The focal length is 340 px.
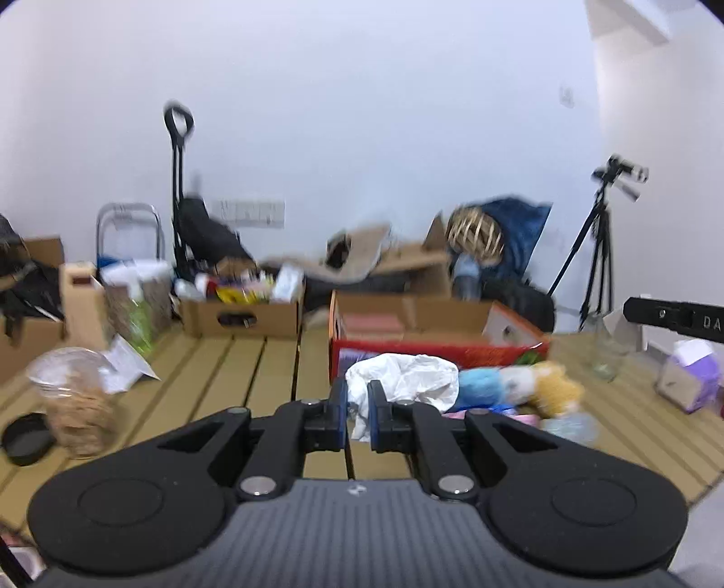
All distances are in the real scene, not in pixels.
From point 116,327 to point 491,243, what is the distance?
1.062 metres

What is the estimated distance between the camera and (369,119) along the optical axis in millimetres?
1055

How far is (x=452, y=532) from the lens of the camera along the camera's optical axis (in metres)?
0.046

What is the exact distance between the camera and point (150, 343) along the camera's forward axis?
501 millimetres

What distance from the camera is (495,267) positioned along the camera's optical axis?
106.4cm

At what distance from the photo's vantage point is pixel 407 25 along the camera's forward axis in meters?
0.950

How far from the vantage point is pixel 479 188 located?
117.2cm

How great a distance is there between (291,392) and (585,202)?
1.511 metres

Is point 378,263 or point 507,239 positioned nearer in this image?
point 378,263

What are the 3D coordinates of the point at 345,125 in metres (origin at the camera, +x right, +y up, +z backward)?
(-0.048, 0.621, -1.052)

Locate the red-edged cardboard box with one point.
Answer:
(434, 348)

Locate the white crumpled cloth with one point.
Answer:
[407, 375]

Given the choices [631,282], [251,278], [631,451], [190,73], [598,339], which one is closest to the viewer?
[631,451]

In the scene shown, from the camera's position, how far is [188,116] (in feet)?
2.634

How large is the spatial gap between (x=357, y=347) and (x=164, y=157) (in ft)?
3.503

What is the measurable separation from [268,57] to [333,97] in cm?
29.5

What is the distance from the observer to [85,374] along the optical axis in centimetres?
25.6

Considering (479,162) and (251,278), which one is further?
(479,162)

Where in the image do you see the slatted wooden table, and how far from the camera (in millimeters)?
(254,362), 494 millimeters

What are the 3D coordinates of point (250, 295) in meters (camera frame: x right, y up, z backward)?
(-0.191, 0.016, -0.576)
